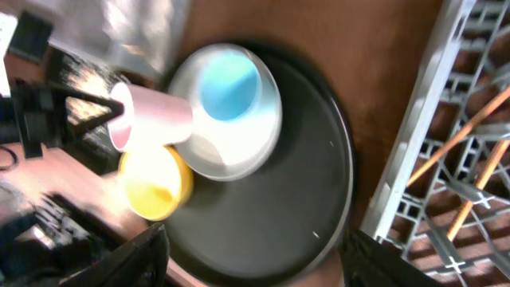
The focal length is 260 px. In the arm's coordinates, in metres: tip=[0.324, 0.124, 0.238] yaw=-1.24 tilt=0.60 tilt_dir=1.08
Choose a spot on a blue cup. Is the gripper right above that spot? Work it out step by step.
Blue cup: at (229, 84)
Where the gripper would land: (338, 171)
Error right in the picture ≈ -0.111 m
Error up in the picture ≈ 0.102 m
Picture right, in the arm's axes = (cos(yaw), sin(yaw)) = (cos(-1.24), sin(-1.24)) = (0.325, -0.946)
Picture up, in the arm's axes = (-sin(yaw), cos(yaw)) = (0.946, 0.325)
Move = error right × picture right + error up × picture up = -0.111 × (0.325, -0.946) + 0.102 × (0.946, 0.325) = (0.060, 0.138) m
Target = tip + move = (0.324, 0.124) + (0.060, 0.138) = (0.384, 0.262) m
Distance to move = √(0.060² + 0.138²) = 0.150 m
Lined up (within 0.02 m)? 0.150 ≥ 0.02, so no
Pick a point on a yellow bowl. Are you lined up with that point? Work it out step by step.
Yellow bowl: at (156, 174)
Where the gripper would land: (338, 171)
Error right in the picture ≈ -0.297 m
Error up in the picture ≈ -0.021 m
Picture right, in the arm's axes = (cos(yaw), sin(yaw)) = (cos(-1.24), sin(-1.24)) = (0.325, -0.946)
Picture up, in the arm's axes = (-sin(yaw), cos(yaw)) = (0.946, 0.325)
Move = error right × picture right + error up × picture up = -0.297 × (0.325, -0.946) + (-0.021) × (0.946, 0.325) = (-0.116, 0.274) m
Target = tip + move = (0.324, 0.124) + (-0.116, 0.274) = (0.208, 0.398) m
Distance to move = √((-0.116)² + 0.274²) = 0.298 m
Lined up (within 0.02 m)? 0.298 ≥ 0.02, so no
